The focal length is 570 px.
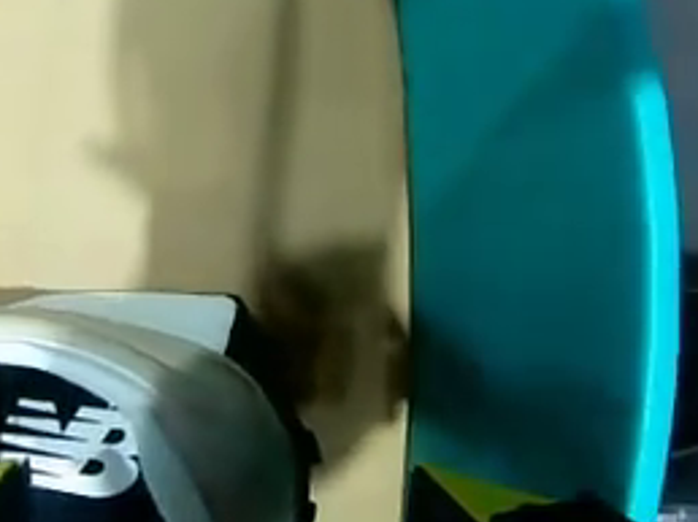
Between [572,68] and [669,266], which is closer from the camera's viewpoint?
[669,266]

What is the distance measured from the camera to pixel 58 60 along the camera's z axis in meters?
0.197

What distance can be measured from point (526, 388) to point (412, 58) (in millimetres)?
137

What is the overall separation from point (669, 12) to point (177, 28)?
27.4cm

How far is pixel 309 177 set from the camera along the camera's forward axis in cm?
21.9

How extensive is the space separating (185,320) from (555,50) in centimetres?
14.2

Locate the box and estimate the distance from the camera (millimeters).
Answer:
[507,106], 150 millimeters

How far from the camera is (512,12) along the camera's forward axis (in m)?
0.140

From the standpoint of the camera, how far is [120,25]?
0.204 metres

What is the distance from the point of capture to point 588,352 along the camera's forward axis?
0.380 feet

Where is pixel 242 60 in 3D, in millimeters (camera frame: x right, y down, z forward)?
(-40, -80, 215)

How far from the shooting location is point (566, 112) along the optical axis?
12.2 centimetres

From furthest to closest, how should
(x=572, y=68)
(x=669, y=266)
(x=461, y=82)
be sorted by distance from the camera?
1. (x=461, y=82)
2. (x=572, y=68)
3. (x=669, y=266)

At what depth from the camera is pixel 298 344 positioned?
8.50 inches

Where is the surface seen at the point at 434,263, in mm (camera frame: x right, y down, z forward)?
(31, 1, 206)

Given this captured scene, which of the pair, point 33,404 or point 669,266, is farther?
point 33,404

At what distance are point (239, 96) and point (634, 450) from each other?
182 mm

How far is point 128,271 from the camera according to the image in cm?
20.1
